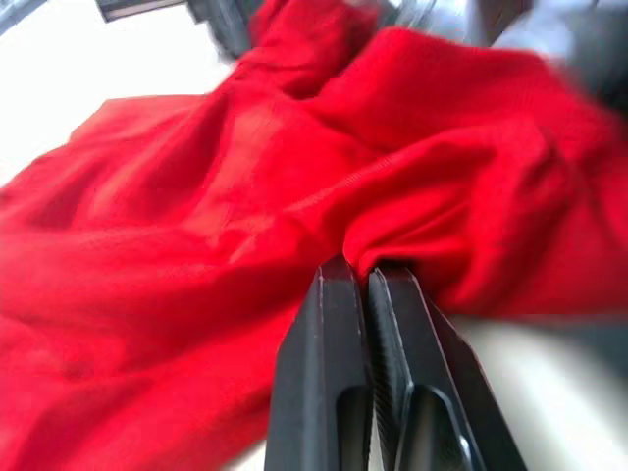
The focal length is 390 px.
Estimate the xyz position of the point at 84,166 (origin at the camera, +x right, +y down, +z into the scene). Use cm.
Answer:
(-10.6, -3.2, 17.6)

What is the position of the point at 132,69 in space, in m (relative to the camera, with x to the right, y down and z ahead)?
(-0.166, -0.152, 0.350)

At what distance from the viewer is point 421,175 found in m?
0.09

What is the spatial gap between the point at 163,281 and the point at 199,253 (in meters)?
0.01

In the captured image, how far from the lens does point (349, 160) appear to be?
0.368 ft

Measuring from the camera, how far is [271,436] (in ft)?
0.18

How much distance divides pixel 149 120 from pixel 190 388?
0.15 meters

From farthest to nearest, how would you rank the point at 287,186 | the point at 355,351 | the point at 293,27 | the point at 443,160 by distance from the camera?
the point at 293,27 → the point at 287,186 → the point at 443,160 → the point at 355,351

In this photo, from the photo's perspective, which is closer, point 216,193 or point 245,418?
point 245,418

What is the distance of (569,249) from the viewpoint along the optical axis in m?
0.08

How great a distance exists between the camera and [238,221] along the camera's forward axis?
11.5 cm

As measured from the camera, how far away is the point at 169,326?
9.9cm

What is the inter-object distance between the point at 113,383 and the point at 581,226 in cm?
11.4

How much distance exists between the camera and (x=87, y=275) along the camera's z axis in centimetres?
11.1

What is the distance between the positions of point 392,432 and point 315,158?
7.8 centimetres

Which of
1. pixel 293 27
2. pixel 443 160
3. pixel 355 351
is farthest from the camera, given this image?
pixel 293 27

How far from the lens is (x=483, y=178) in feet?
0.27

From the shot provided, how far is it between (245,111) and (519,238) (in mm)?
115

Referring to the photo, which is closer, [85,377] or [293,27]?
[85,377]

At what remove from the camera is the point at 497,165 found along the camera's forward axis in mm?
80

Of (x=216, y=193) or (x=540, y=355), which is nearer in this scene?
(x=540, y=355)

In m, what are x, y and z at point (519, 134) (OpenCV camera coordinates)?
(0.042, -0.021, 0.079)

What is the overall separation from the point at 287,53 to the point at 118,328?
0.13 meters
